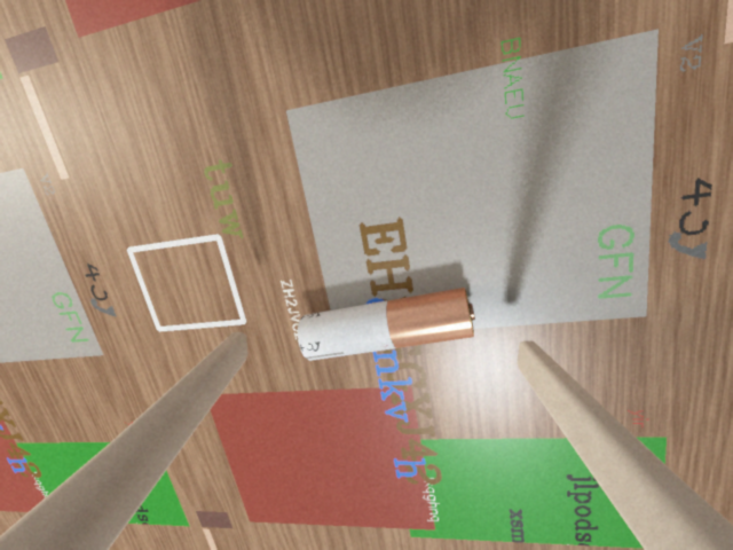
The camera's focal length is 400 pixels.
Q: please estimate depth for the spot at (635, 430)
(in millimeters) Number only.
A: 159
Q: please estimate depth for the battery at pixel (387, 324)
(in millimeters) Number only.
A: 144
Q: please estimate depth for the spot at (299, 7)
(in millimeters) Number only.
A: 131
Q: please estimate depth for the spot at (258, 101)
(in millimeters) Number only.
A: 144
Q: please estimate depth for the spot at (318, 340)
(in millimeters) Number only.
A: 151
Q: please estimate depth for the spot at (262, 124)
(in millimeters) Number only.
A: 146
